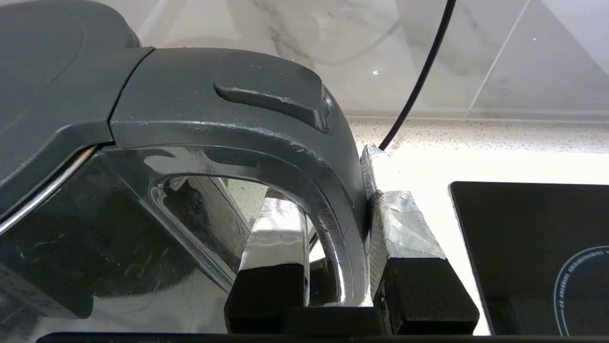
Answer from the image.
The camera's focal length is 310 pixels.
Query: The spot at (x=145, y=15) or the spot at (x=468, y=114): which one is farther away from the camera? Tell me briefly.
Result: The spot at (x=468, y=114).
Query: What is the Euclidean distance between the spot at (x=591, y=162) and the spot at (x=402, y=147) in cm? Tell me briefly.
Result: ~25.0 centimetres
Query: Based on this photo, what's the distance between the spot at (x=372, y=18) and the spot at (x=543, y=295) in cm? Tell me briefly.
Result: They're about 31.8 centimetres apart.
